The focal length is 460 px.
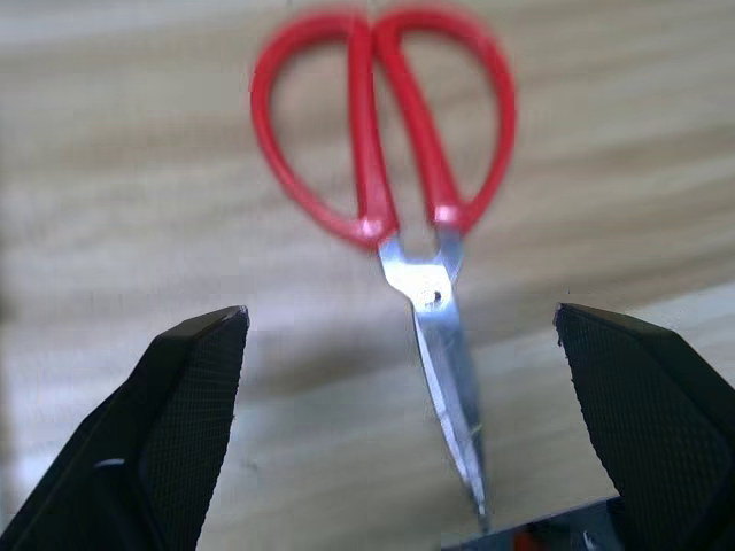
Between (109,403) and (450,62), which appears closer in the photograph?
(109,403)

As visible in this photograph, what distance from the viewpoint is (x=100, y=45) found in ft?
0.542

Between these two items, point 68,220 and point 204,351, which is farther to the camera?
point 68,220

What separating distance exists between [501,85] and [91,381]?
17.3 centimetres

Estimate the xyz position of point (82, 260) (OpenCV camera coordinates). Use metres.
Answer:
(-0.096, -0.006, 0.150)

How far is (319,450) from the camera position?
0.143 m

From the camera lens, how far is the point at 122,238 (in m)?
0.152

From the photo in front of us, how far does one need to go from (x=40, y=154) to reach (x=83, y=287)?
0.169ft

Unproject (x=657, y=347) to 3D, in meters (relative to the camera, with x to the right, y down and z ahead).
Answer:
(0.047, 0.011, 0.073)

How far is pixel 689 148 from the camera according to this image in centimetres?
16.9

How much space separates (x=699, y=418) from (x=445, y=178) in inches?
4.30

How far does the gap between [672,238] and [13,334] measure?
0.229 m

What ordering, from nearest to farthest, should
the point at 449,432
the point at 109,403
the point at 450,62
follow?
the point at 109,403 → the point at 449,432 → the point at 450,62

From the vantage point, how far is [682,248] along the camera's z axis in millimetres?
161

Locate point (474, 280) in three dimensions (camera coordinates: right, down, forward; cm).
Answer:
(3.7, 0.1, 15.5)

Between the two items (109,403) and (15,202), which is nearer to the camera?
(109,403)

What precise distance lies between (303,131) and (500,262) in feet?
0.273

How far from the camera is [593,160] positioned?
0.165 m

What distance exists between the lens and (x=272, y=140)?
0.154 metres

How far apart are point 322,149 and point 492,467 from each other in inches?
4.79

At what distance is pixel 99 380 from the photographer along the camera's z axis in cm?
14.3

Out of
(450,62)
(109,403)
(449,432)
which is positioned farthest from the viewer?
(450,62)

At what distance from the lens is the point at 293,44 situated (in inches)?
6.33
